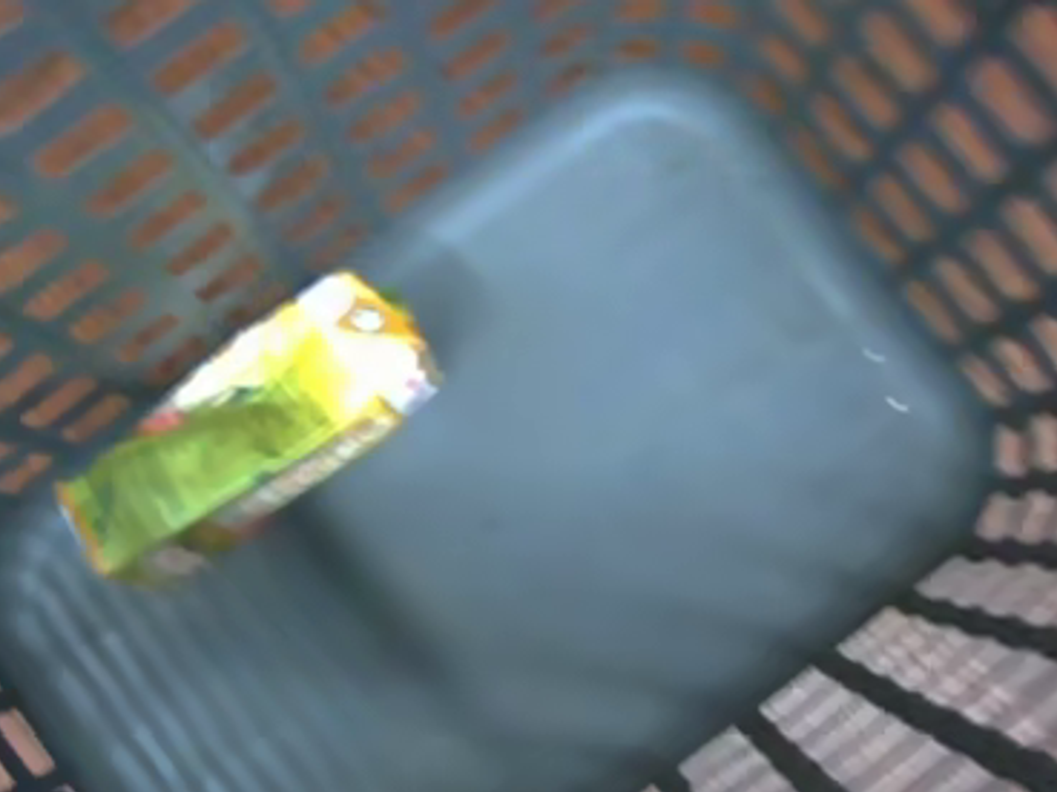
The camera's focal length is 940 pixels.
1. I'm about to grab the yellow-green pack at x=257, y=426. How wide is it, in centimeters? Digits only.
5.8
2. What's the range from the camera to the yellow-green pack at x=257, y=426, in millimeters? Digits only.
313
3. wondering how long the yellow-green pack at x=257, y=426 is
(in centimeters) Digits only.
13.1
